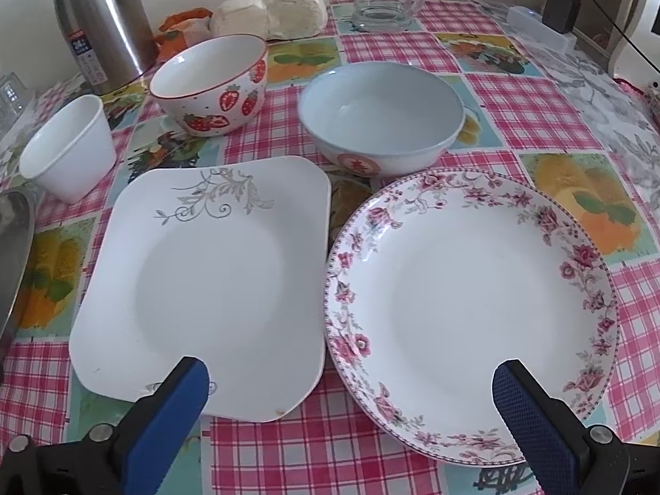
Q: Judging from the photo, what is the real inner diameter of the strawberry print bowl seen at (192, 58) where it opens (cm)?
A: 10.7
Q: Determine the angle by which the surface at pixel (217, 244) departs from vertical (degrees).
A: 89
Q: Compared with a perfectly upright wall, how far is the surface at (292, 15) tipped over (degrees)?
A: 5
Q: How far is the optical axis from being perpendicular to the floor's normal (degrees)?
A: 59
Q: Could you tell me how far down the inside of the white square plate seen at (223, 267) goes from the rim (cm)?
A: 2.4
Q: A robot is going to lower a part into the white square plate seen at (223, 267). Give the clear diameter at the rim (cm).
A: 18.1
